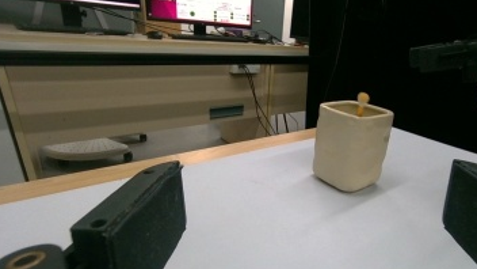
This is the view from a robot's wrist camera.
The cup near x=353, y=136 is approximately 10 cm in width.
